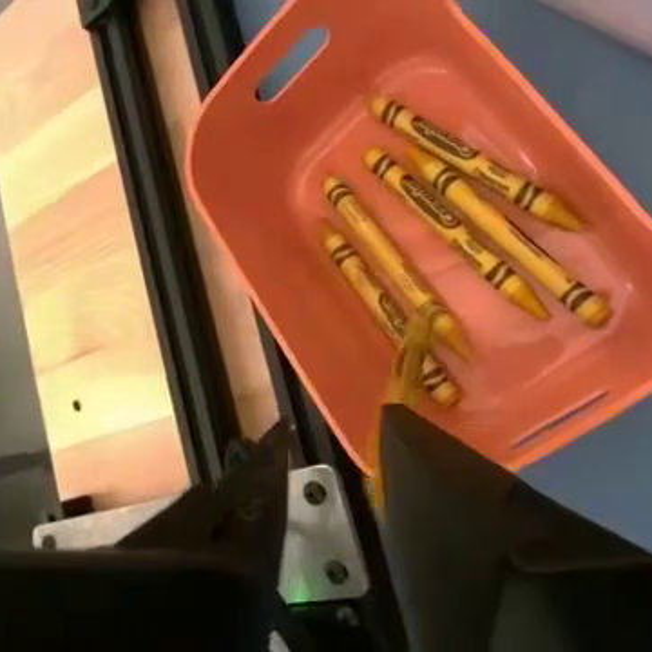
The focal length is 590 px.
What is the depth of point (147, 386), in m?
0.306
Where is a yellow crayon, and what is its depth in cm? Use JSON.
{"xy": [430, 136], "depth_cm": 21.1}
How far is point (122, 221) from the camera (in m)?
0.316
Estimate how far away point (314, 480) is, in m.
0.225
